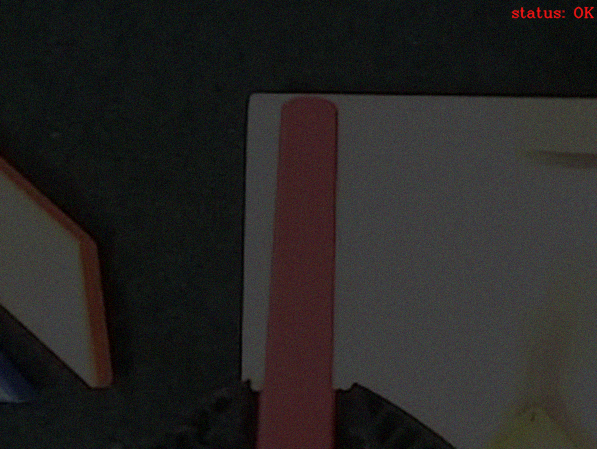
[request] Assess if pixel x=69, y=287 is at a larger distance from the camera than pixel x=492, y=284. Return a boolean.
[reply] True
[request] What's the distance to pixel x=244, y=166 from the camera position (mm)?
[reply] 204
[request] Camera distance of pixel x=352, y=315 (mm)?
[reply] 195
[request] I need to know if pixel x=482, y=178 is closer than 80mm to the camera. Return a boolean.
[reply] False
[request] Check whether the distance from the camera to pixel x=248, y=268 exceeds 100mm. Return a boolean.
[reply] True
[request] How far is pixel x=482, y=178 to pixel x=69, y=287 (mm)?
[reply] 100
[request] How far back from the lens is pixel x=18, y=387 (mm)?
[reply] 223
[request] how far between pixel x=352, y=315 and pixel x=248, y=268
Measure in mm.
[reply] 27
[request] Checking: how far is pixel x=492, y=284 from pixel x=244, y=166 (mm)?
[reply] 62
